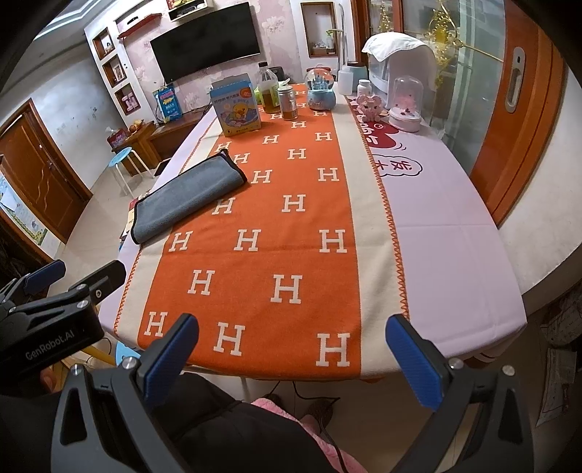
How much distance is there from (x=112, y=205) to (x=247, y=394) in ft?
8.232

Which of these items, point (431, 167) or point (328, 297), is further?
point (431, 167)

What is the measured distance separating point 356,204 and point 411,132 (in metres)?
0.390

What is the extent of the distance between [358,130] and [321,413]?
1037 millimetres

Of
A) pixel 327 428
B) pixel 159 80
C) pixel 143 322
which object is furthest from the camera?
pixel 159 80

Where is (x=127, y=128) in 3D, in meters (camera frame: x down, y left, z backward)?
(-1.579, 2.127, -1.954)

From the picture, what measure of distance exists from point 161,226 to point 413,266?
1.649ft

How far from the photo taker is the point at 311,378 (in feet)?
0.865

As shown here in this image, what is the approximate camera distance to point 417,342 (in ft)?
0.267

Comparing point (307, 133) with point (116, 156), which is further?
point (116, 156)

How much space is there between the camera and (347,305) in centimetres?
30.3

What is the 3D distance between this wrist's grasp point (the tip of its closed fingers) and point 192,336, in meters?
0.060

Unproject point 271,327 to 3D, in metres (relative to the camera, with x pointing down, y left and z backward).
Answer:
(0.109, 0.030, -0.302)

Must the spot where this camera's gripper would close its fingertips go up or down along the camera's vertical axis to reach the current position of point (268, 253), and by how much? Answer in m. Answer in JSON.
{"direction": "up", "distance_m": 0.031}

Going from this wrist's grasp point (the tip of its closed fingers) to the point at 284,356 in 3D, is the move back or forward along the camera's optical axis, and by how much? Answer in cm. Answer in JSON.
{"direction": "forward", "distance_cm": 14.7}

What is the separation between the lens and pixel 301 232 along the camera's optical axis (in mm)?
383

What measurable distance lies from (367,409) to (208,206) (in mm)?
1014

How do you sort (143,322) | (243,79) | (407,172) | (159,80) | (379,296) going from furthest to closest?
(159,80)
(243,79)
(407,172)
(143,322)
(379,296)

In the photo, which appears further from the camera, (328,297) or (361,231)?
(361,231)

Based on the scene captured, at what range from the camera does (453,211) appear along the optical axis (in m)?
0.365

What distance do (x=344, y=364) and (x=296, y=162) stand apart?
17.03 inches

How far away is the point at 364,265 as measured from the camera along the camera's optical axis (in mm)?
333

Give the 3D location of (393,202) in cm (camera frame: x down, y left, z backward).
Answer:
(-9.3, -19.8, -39.4)

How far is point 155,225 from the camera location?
429 mm

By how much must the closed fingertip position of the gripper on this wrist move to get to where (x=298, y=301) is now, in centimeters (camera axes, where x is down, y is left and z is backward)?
(3.7, -0.8, -18.9)

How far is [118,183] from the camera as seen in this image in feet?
7.118

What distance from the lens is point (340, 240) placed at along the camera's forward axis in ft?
1.193
